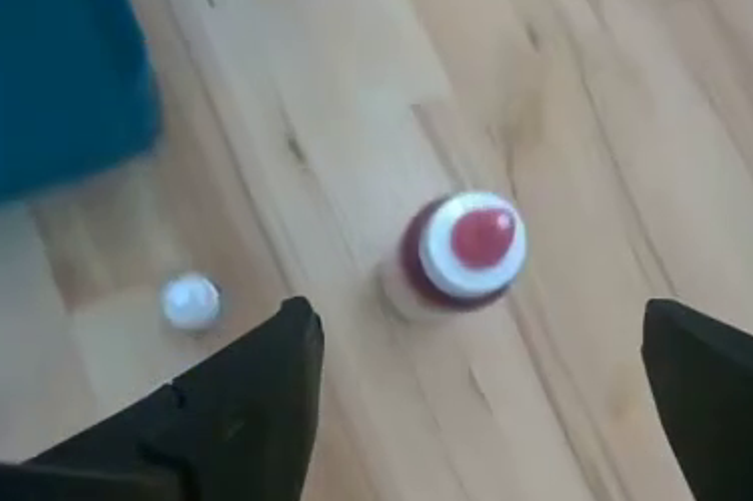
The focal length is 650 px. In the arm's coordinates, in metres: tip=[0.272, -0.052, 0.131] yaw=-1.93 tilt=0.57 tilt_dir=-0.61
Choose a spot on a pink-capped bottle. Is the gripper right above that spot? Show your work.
Pink-capped bottle: pixel (453, 267)
Going straight down, the gripper lands at: (386, 334)
Error right in the picture ≈ 0.007 m
Error up in the picture ≈ 0.015 m
Picture right, in the arm's axes = (cos(yaw), sin(yaw)) = (cos(-1.93), sin(-1.93)) = (-0.352, -0.936)
Picture up, in the arm's axes = (-sin(yaw), cos(yaw)) = (0.936, -0.352)
Move = error right × picture right + error up × picture up = 0.007 × (-0.352, -0.936) + 0.015 × (0.936, -0.352) = (0.012, -0.012) m
Goal = tip + move = (0.272, -0.052) + (0.012, -0.012) = (0.284, -0.064) m
Length of the move = √(0.012² + (-0.012)²) = 0.017 m
Lined up (within 0.02 m)? 0.017 < 0.02, so yes
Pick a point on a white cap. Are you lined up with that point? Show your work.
White cap: pixel (475, 231)
Going straight down, the gripper lands at: (386, 334)
Error right in the picture ≈ 0.012 m
Error up in the picture ≈ 0.025 m
Picture right, in the arm's axes = (cos(yaw), sin(yaw)) = (cos(-1.93), sin(-1.93)) = (-0.352, -0.936)
Picture up, in the arm's axes = (-sin(yaw), cos(yaw)) = (0.936, -0.352)
Move = error right × picture right + error up × picture up = 0.012 × (-0.352, -0.936) + 0.025 × (0.936, -0.352) = (0.019, -0.020) m
Goal = tip + move = (0.272, -0.052) + (0.019, -0.020) = (0.291, -0.072) m
Length of the move = √(0.019² + (-0.020)²) = 0.028 m
Lined up (within 0.02 m)? 0.028 ≥ 0.02, so no
